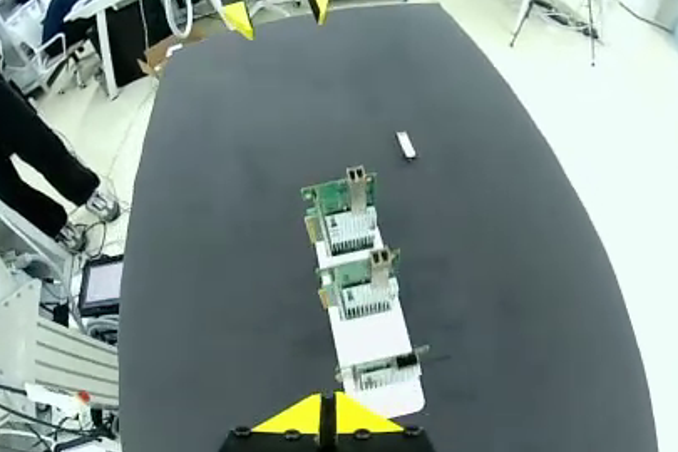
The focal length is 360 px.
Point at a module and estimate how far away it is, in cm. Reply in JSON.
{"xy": [339, 218], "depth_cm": 33.4}
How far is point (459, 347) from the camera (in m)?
0.370
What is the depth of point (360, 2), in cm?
203.1
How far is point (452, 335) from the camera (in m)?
0.376
